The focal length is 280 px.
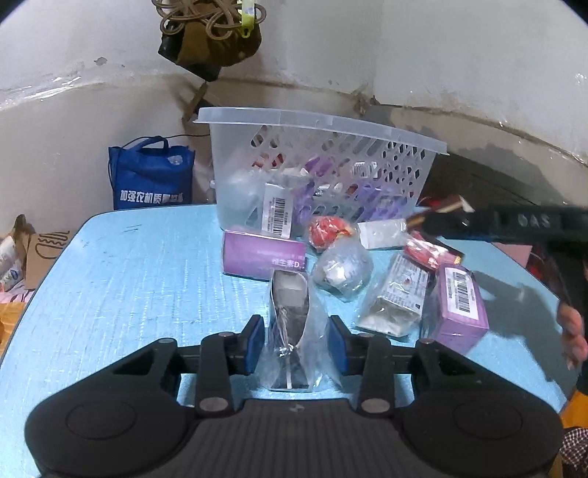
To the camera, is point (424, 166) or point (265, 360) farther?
point (424, 166)

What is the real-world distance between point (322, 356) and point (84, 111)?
901 mm

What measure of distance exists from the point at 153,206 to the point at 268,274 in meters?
0.638

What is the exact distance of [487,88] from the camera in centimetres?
72.0

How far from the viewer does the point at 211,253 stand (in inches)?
9.81

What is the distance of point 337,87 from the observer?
1.043 meters

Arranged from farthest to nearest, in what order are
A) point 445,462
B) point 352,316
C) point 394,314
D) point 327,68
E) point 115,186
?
1. point 327,68
2. point 115,186
3. point 352,316
4. point 394,314
5. point 445,462

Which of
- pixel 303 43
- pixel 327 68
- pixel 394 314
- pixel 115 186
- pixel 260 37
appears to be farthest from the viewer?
pixel 327 68

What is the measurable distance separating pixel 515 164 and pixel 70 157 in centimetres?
153.4

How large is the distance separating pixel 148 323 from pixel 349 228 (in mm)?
186

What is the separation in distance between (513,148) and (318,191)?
100.3cm

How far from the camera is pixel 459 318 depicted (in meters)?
0.131

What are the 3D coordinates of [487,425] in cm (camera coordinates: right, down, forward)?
(4.5, 3.8, 4.3)

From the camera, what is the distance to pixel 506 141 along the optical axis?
2.432 ft

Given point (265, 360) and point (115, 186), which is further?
point (115, 186)

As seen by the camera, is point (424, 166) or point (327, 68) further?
point (327, 68)

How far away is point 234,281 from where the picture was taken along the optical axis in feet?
0.707

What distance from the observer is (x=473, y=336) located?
13.1cm

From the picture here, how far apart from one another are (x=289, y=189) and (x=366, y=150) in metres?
0.098

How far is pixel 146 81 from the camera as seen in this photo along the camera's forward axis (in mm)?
619

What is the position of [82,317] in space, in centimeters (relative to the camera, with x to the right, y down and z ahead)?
(-15.5, 4.2, 15.4)

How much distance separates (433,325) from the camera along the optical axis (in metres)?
0.146

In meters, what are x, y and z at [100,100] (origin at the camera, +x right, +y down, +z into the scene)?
(-0.576, -0.477, 0.559)
